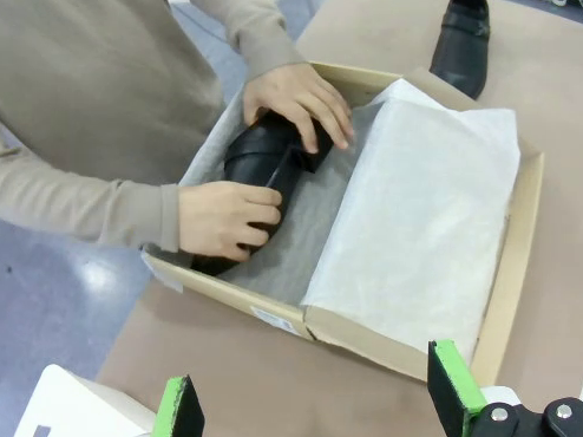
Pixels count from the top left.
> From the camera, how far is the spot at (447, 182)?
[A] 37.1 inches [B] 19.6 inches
[B]
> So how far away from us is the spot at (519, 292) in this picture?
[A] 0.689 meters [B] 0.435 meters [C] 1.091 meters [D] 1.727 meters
[B]
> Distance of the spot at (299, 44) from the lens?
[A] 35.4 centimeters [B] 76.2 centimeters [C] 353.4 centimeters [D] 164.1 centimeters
[B]
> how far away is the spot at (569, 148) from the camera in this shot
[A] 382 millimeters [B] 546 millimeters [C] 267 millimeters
[B]
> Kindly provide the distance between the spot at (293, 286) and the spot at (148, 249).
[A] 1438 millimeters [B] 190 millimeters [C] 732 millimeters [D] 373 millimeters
[B]
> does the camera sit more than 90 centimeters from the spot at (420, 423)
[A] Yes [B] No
[B]
